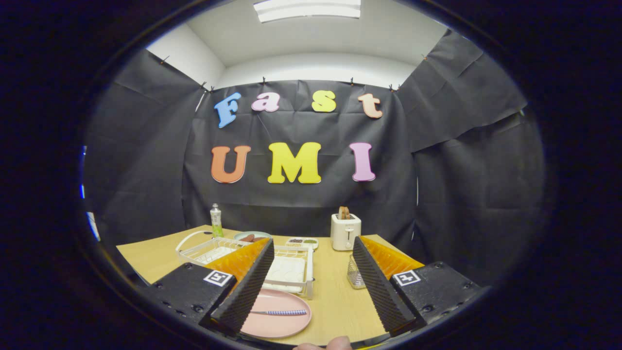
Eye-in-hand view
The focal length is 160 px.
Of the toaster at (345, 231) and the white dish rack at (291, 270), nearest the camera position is the white dish rack.
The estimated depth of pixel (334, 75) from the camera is 113 centimeters.
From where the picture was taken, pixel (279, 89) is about 106 centimeters away.
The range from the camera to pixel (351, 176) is 103 centimeters.
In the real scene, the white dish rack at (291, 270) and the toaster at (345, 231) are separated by 30 centimeters, point to point.
